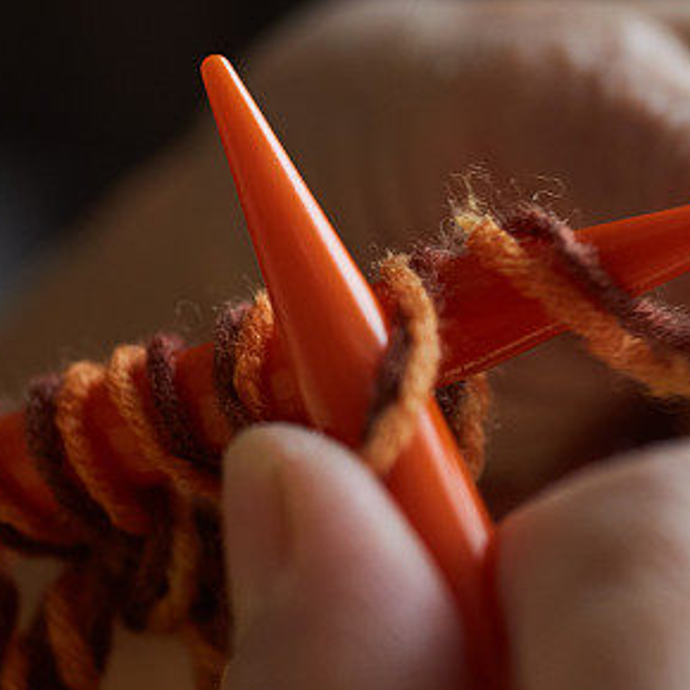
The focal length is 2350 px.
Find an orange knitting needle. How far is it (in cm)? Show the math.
Location: (350, 348)
Edges: (203, 63), (493, 672)
Size in the image = √((493 - 203)² + (672 - 63)²) = 675 px
Physical size ≈ 4.8 cm
Distance = focal length × physical size / size in the image = 2350 × 4.8 / 675 = 16.7 cm
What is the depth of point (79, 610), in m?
0.19
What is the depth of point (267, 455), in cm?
15.6
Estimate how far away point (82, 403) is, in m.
0.18
